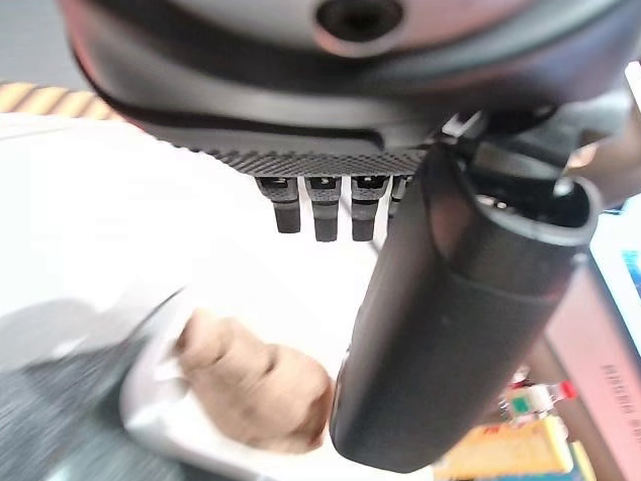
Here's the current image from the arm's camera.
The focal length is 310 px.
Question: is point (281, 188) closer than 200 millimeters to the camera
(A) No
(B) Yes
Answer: B

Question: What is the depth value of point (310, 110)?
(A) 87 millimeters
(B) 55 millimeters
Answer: B

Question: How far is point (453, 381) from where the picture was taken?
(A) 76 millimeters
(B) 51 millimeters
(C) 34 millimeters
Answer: A

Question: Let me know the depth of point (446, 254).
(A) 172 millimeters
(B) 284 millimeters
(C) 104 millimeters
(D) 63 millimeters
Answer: D

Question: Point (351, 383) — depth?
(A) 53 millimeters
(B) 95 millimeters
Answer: B

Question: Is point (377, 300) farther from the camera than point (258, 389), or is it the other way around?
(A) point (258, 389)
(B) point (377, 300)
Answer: A

